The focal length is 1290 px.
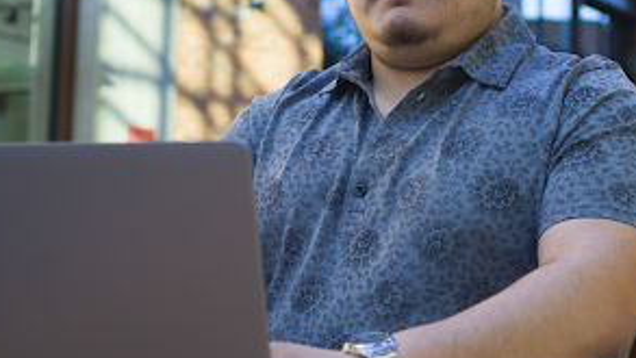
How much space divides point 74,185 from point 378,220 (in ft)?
2.62

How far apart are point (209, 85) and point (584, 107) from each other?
6741 millimetres

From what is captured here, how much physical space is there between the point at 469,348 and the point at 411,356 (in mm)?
84

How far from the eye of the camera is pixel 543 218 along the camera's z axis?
1760 mm

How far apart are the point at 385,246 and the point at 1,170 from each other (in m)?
0.77

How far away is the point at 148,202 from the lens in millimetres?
1201

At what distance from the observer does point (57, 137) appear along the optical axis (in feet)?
26.3

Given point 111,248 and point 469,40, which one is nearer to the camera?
point 111,248

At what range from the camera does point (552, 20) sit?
12.5 m

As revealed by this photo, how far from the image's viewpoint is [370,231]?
6.48 feet

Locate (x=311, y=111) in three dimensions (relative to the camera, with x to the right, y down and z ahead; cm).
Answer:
(-1, -12, 225)

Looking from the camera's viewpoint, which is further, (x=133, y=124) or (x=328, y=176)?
(x=133, y=124)

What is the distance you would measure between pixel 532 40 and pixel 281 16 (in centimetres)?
694

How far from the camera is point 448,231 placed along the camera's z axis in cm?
188

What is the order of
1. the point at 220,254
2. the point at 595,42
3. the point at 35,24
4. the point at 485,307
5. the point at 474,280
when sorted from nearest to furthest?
the point at 220,254 → the point at 485,307 → the point at 474,280 → the point at 35,24 → the point at 595,42

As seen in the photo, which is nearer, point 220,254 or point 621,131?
point 220,254

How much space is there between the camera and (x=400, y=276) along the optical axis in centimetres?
189

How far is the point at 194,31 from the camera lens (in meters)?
8.37

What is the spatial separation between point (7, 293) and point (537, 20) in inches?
444

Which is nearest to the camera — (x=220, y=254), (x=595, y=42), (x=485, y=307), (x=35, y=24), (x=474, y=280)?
(x=220, y=254)

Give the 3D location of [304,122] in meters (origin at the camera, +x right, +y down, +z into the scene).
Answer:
(-0.02, -0.10, 2.23)

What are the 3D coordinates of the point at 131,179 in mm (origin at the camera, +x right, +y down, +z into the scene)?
(-173, 0, 1208)

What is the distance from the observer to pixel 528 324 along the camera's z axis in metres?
1.52
